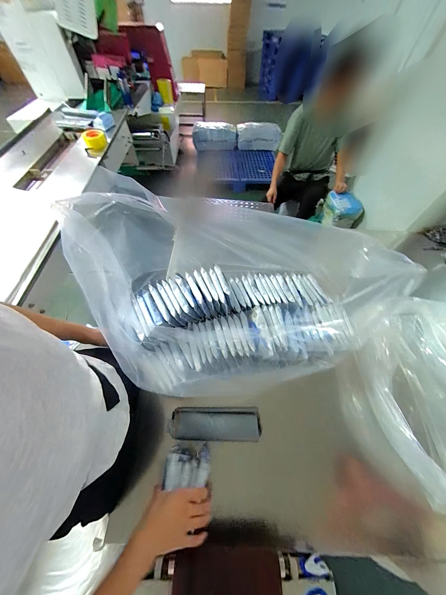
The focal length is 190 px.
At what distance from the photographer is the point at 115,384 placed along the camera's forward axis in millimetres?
418

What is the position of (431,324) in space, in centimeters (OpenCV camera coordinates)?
(65.4, 8.5, 60.4)

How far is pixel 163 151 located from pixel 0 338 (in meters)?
2.702

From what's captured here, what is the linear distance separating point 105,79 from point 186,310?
2675 mm

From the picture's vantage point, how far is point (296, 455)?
0.831m

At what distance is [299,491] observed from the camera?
0.747 meters

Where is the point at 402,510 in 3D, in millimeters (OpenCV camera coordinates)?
(534, 634, 575)

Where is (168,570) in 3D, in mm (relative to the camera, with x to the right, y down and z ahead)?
(-102, 516, 364)

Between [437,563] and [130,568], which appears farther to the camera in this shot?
[437,563]

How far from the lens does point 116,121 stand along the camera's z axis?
1.606 m

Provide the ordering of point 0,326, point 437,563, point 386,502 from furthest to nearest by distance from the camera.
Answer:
point 386,502 → point 437,563 → point 0,326

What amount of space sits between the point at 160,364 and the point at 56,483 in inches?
11.86

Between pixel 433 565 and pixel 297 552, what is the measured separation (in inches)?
13.87

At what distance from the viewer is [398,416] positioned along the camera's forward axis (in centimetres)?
48.8

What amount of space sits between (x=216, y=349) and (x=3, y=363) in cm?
38.1

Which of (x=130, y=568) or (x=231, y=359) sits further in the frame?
(x=231, y=359)

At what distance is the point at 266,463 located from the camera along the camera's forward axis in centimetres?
83.7

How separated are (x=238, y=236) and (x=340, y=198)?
1387 millimetres

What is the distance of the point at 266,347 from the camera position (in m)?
0.505

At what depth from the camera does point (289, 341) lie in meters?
0.481

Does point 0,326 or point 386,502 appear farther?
point 386,502

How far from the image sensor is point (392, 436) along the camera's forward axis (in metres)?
0.503

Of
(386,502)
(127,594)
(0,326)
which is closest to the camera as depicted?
(0,326)
